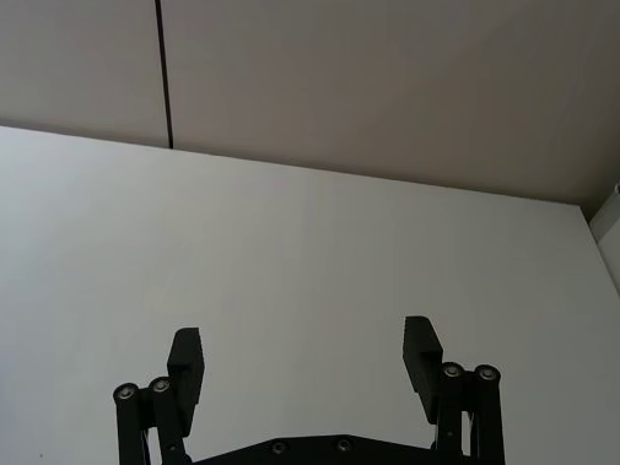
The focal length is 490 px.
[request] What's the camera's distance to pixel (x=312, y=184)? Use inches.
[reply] 18.5 in
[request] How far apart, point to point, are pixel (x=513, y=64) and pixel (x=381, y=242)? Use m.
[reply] 0.183 m
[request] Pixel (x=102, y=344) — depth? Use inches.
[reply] 13.3 in
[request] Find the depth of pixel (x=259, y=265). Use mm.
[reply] 399 mm
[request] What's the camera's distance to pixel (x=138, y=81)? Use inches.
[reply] 17.0 in
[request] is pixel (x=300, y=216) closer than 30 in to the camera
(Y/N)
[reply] Y
